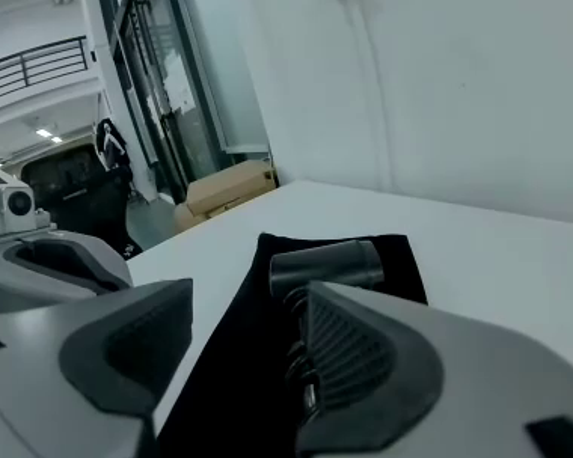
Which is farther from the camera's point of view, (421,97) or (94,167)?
(94,167)

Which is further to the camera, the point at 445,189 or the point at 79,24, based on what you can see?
the point at 79,24

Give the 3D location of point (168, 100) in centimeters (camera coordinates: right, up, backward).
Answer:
(-120.4, 129.1, -186.2)

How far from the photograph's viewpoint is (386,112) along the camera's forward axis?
0.448 metres

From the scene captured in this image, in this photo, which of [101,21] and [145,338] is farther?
[101,21]

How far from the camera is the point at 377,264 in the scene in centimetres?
25.4

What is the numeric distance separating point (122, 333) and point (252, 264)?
12.74 inches

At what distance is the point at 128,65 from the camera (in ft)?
6.660

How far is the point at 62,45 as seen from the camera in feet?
6.957

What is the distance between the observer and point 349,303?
82 millimetres

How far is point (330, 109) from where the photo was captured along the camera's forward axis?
528mm

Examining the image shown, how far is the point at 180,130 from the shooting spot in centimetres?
197.0

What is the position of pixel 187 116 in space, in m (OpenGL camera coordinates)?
(-0.874, 0.983, -1.721)

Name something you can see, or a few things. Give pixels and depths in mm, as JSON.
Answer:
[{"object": "hair dryer", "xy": [324, 264], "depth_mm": 258}]

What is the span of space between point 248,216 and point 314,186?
22.1cm

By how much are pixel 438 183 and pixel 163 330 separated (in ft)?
1.807

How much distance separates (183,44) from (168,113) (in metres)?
0.921

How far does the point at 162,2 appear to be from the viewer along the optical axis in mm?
1135
